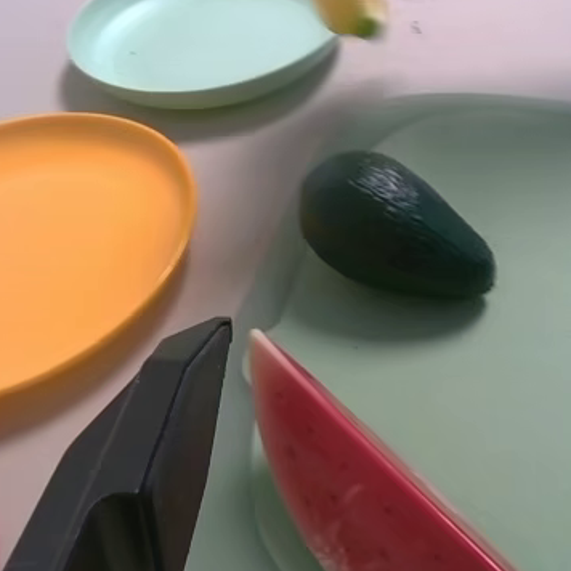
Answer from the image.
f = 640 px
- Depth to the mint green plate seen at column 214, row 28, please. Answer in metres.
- The depth is 0.472 m.
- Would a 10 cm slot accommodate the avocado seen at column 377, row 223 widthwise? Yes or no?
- yes
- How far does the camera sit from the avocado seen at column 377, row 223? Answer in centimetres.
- The avocado seen at column 377, row 223 sits about 27.6 cm away.
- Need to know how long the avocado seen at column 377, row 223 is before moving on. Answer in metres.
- Best guess, 0.092 m.
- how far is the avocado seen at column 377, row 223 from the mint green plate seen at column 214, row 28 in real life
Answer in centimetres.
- Roughly 28.9 cm in a straight line.
